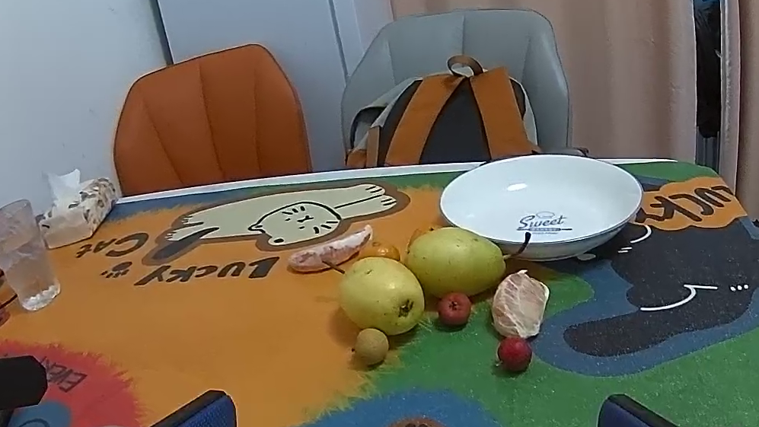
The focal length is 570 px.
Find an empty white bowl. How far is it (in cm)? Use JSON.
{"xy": [543, 208], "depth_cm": 59.3}
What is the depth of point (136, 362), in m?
0.479
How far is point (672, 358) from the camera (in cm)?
37.9
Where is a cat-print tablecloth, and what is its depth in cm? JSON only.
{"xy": [261, 368], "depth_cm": 44.7}
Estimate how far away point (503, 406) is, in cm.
37.3
